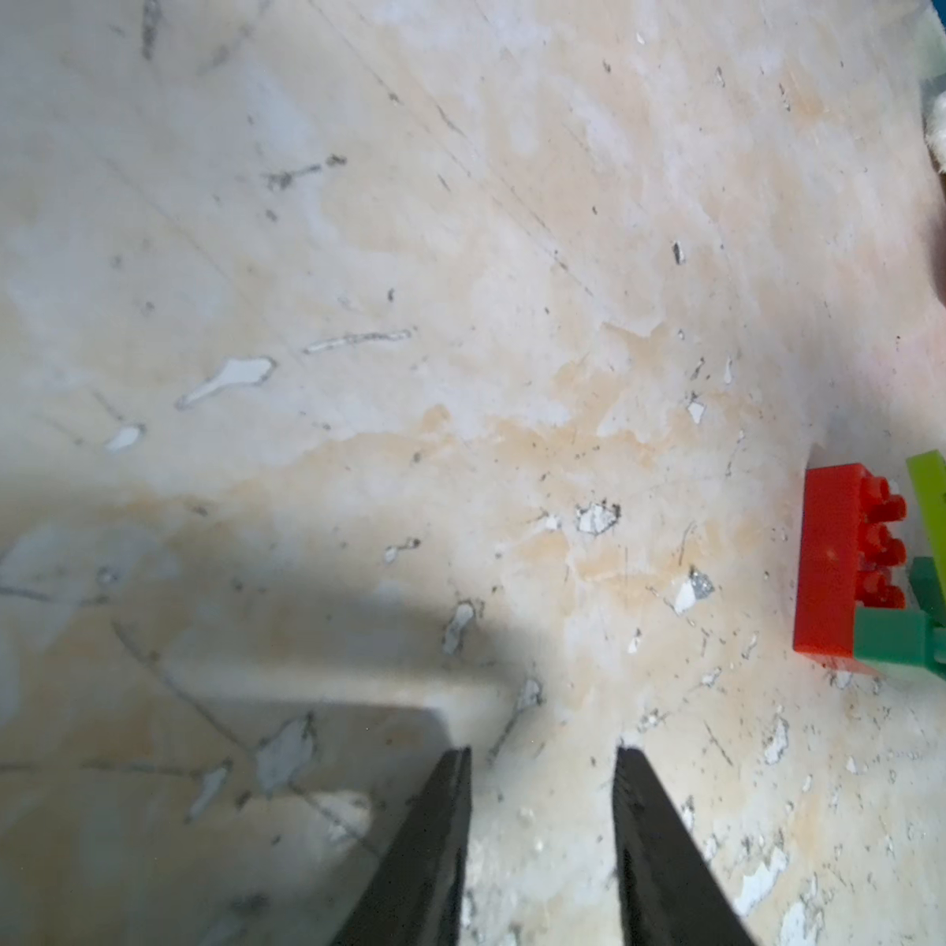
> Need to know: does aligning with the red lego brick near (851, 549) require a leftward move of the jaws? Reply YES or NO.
NO
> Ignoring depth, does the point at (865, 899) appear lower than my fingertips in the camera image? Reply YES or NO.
YES.
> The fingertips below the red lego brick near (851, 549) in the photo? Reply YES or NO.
YES.
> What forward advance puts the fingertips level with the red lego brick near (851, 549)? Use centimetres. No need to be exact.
9 cm more.
